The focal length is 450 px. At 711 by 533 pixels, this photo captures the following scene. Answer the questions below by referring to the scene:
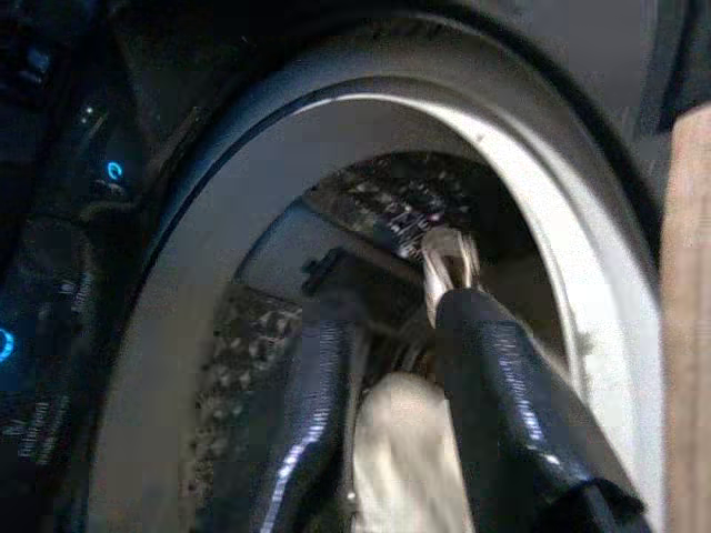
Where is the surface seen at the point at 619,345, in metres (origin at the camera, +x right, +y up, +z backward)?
(0.080, -0.023, -0.137)

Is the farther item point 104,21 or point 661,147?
point 104,21

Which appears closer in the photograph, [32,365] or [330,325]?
[330,325]

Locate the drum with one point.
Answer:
(378, 211)

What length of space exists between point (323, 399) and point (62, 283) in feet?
1.199

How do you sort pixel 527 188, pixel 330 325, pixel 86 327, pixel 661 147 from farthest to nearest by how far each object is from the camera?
pixel 86 327 → pixel 527 188 → pixel 661 147 → pixel 330 325

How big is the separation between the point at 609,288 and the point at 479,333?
9.6 centimetres

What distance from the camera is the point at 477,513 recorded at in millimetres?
65

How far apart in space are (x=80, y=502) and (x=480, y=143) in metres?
0.426

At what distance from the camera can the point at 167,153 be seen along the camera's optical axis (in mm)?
377

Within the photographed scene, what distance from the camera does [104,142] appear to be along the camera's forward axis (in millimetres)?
351

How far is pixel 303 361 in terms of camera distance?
2.74 inches

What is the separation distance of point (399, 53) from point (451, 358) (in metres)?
0.228

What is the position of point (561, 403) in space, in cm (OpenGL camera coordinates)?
(2.8, -1.8, -6.2)

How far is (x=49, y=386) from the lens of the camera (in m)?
0.356

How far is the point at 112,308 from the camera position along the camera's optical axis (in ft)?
1.271

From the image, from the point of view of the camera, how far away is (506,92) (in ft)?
0.648

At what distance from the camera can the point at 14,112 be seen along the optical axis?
0.998 ft
